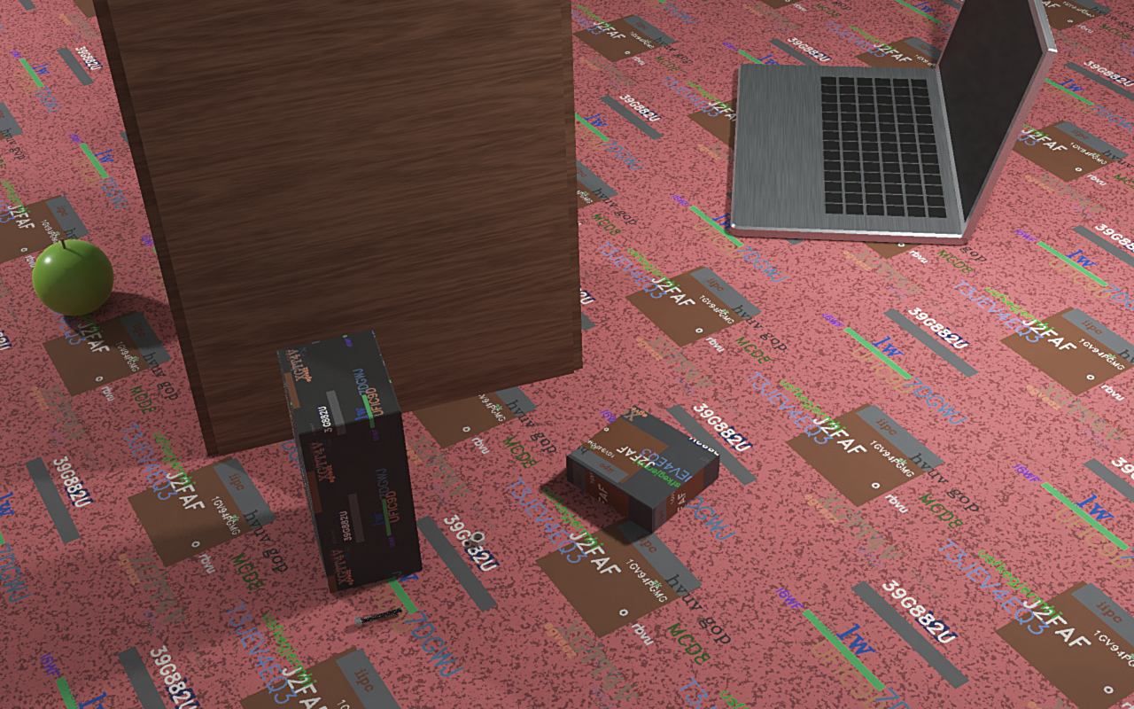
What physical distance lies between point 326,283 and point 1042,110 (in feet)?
2.729

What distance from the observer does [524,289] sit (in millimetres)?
1161

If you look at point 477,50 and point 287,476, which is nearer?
point 477,50

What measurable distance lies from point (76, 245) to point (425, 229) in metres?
0.377

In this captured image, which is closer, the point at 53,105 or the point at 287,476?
the point at 287,476

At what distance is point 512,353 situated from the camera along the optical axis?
3.926 ft

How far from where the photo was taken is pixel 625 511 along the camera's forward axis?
1.094 m

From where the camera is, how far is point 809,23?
1708 mm

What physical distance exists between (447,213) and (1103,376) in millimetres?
554

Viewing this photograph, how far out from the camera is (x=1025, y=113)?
1262 millimetres

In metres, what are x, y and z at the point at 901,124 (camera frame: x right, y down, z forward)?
(0.341, -0.234, 1.501)

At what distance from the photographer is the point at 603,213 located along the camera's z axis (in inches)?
55.73

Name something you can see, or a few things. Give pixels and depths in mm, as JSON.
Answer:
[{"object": "bolt", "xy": [376, 617], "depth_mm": 1025}]

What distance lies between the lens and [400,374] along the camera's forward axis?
117.3 centimetres

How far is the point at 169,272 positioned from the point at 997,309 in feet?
2.283

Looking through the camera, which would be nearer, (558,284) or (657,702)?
(657,702)

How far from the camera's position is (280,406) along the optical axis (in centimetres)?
115.4

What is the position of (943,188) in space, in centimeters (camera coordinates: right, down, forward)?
(36.1, -15.9, 140.9)
